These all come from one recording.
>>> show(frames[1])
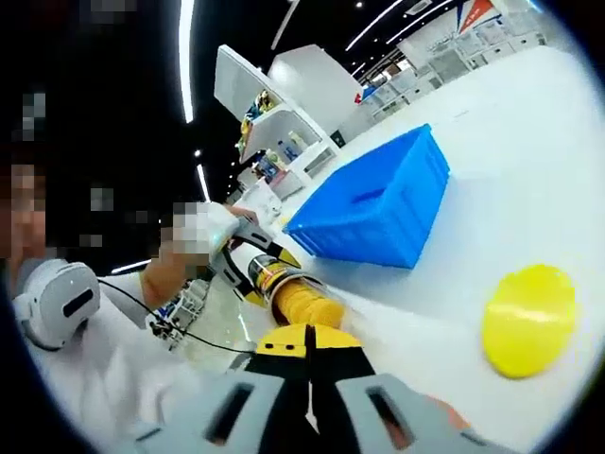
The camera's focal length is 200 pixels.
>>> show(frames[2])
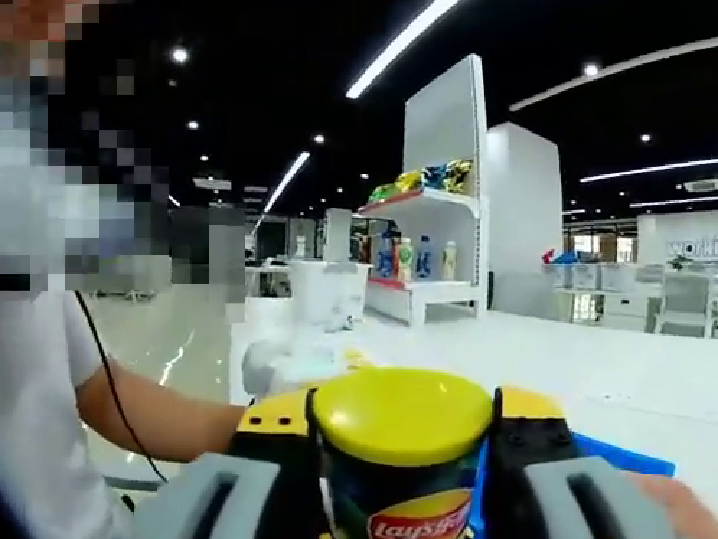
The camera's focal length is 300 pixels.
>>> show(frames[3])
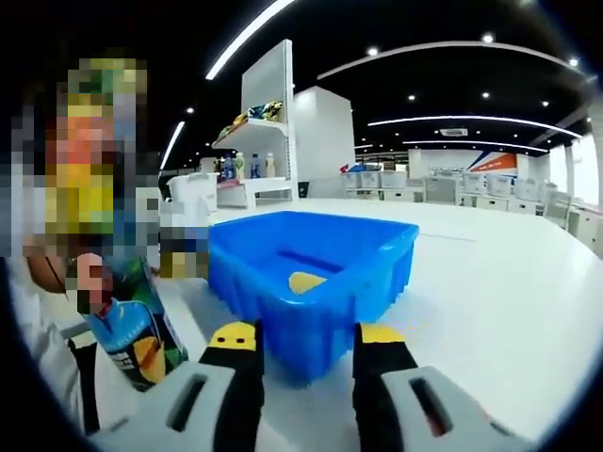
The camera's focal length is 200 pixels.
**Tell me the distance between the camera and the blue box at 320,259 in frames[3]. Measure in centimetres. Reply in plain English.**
Estimated at 26.7 cm.

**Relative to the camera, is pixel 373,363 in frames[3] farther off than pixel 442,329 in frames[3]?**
No

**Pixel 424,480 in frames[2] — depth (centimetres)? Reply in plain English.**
About 7.4 cm.

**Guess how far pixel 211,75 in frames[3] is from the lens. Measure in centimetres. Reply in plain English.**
187.0 cm from the camera.

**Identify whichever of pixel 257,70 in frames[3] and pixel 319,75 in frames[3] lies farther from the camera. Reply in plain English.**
Pixel 319,75 in frames[3], by depth.

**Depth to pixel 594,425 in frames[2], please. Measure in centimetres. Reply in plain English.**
About 31.5 cm from the camera.

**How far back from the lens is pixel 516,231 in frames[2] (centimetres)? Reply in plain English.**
It's roughly 256.3 cm from the lens.

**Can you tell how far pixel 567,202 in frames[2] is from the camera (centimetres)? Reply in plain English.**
The depth is 468.8 cm.

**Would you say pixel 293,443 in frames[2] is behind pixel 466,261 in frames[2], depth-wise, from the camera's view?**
No

